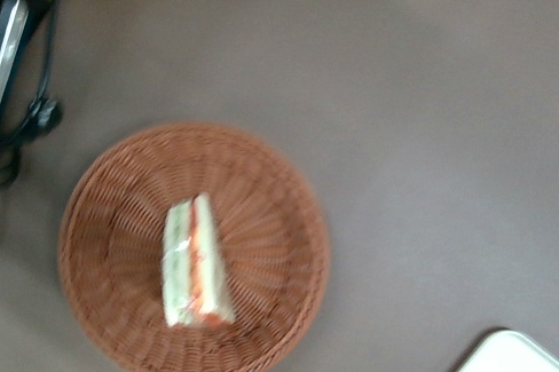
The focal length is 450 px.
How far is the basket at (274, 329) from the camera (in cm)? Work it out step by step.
Actual size ≈ 29.3 cm
Edges: (97, 159), (289, 350)
Size in pixels = √((289 - 97)² + (350 - 159)²) = 271 px
Depth = focal length × actual size / size in pixels = 450 × 29.3 / 271 = 48.7 cm
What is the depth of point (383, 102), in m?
0.51
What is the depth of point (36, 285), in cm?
54.6
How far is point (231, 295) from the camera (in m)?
0.52
